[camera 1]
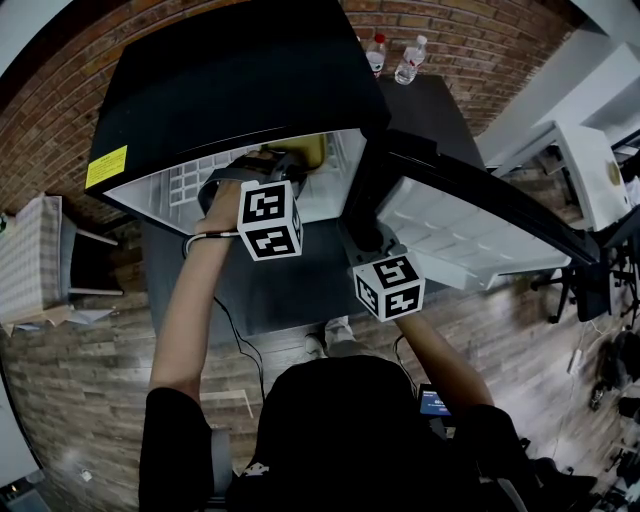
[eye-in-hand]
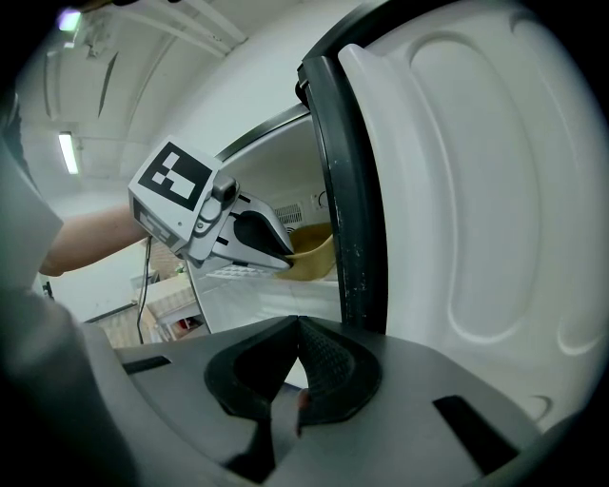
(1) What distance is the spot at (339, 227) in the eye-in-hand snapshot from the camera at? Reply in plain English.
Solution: Measured from the camera, the spot at (339, 227) in the eye-in-hand snapshot is 7.9 cm away.
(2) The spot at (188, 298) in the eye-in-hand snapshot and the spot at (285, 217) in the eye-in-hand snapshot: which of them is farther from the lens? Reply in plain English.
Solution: When the spot at (188, 298) in the eye-in-hand snapshot and the spot at (285, 217) in the eye-in-hand snapshot are compared by camera distance, the farther is the spot at (188, 298) in the eye-in-hand snapshot.
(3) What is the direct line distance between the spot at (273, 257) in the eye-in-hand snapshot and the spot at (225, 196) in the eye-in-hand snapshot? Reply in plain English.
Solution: A string stretched from the spot at (273, 257) in the eye-in-hand snapshot to the spot at (225, 196) in the eye-in-hand snapshot would measure 9.1 cm.
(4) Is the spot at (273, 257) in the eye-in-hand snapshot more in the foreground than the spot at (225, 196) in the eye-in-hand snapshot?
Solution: No.
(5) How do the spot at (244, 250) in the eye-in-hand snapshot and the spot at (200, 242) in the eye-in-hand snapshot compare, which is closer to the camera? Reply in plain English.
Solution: Of the spot at (200, 242) in the eye-in-hand snapshot and the spot at (244, 250) in the eye-in-hand snapshot, the one nearer the lens is the spot at (200, 242) in the eye-in-hand snapshot.
